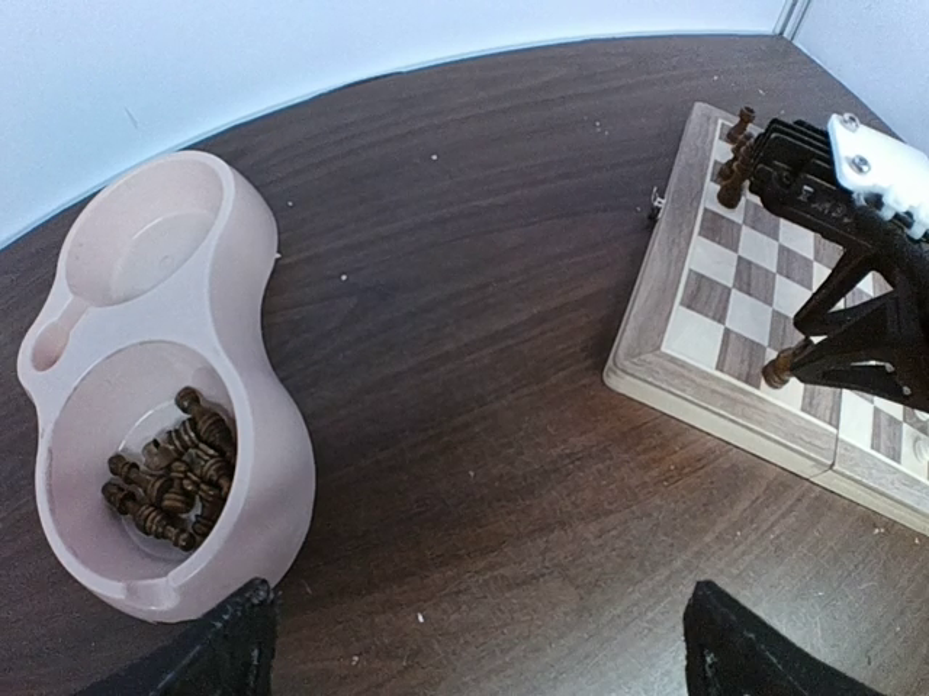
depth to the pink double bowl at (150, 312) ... 22.0 centimetres
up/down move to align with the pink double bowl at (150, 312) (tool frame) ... up by 2.0 centimetres
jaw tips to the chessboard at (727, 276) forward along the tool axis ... 20.9 centimetres
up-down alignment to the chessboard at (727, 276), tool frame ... up by 2.3 centimetres
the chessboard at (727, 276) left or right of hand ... right
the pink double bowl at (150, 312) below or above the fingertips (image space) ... above
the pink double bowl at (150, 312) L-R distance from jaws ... left by 17.7 centimetres
